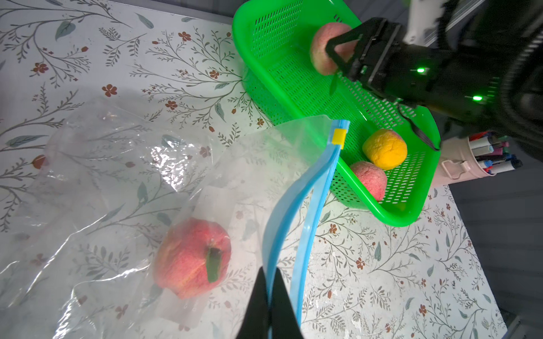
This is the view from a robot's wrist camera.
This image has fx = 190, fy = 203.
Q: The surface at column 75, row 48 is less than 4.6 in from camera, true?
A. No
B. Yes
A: A. No
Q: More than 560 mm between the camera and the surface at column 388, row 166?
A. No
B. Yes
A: A. No
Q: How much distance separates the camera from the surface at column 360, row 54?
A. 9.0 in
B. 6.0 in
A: A. 9.0 in
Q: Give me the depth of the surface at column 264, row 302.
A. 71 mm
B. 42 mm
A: A. 71 mm
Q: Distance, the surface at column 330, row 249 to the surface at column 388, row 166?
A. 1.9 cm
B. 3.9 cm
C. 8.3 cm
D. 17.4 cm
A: D. 17.4 cm
